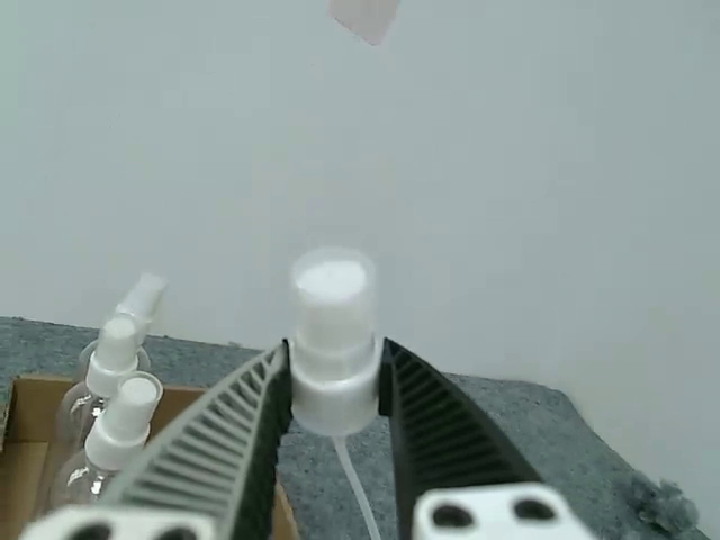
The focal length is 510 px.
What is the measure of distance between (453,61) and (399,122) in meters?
0.072

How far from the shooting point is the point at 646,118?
56.4cm

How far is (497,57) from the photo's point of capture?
480 mm

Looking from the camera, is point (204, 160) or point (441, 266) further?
point (441, 266)

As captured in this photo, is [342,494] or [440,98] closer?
[342,494]

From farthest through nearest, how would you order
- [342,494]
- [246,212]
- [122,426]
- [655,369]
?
[655,369] > [246,212] > [342,494] > [122,426]

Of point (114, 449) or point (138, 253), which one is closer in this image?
point (114, 449)

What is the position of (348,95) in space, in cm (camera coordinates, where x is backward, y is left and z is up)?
(-45.3, 1.0, 16.0)

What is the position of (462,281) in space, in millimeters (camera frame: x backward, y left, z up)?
(-614, -126, -8)

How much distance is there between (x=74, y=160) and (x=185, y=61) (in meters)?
0.118

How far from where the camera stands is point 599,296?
0.698m

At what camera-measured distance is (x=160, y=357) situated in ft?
1.544

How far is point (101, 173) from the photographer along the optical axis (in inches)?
16.44

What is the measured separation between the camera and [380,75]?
45.3 centimetres

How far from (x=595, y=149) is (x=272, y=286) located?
0.386 meters

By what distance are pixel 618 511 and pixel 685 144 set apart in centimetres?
41.9

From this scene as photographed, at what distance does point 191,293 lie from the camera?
50.0cm

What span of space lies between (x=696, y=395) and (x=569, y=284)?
0.622ft

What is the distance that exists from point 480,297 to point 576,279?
13.8 centimetres

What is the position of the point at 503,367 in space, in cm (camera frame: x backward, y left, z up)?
(-71.9, -20.4, -13.1)

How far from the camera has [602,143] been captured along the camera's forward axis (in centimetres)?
56.5

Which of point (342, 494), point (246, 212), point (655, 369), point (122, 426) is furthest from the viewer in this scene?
point (655, 369)

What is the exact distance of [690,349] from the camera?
607mm
